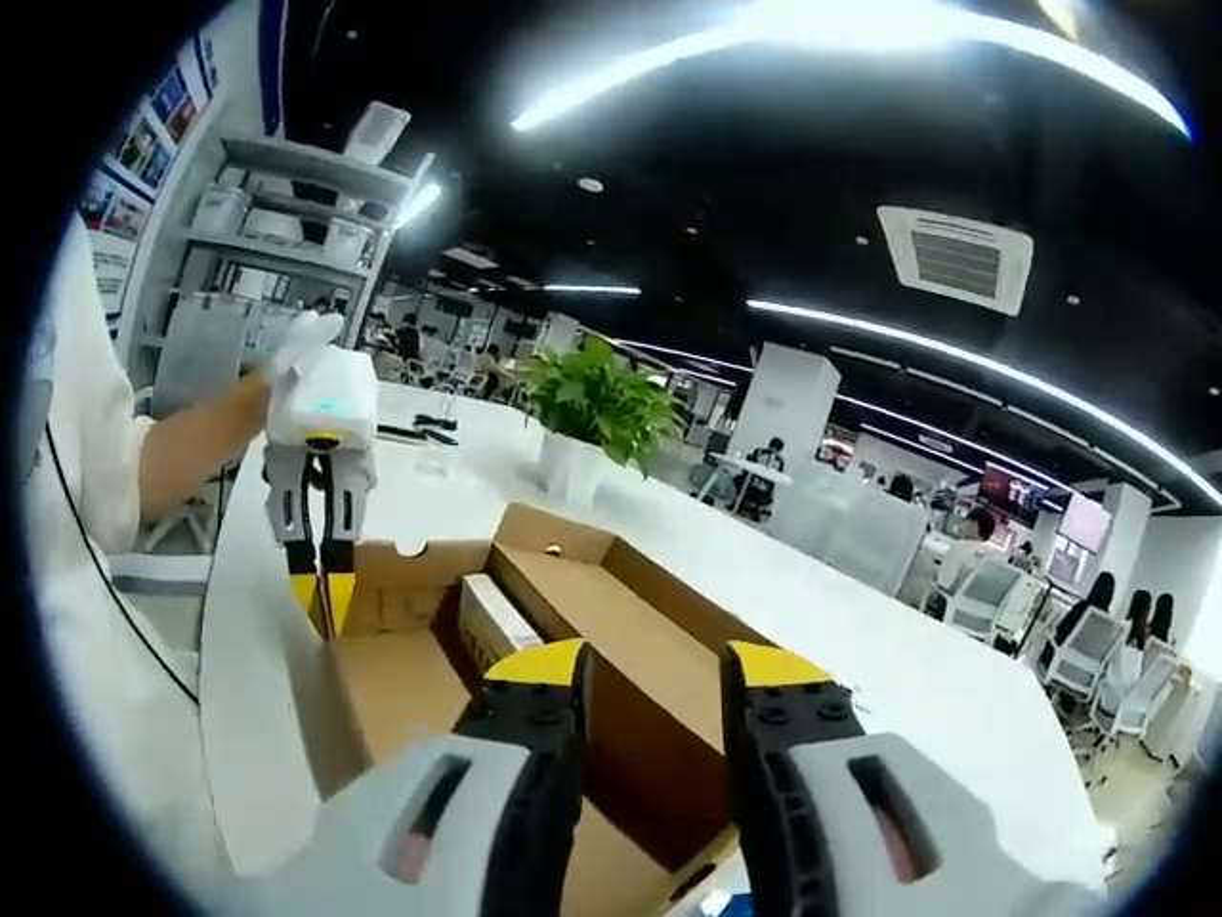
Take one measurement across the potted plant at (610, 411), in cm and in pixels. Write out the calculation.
Actual size ≈ 25.5 cm
Edge pixels: (547, 433), (666, 393)
Apparent size = √((666 - 547)² + (433 - 393)²) = 126 px
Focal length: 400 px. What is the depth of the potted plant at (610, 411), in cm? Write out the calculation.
Distance from the camera = focal length × actual size / apparent size = 400 × 25.5 / 126 = 81.0 cm
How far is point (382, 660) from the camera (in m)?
0.241
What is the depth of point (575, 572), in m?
0.373
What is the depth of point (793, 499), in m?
1.211
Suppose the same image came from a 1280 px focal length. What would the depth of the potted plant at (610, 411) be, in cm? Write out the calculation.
Distance from the camera = focal length × actual size / apparent size = 1280 × 25.5 / 126 = 259.0 cm
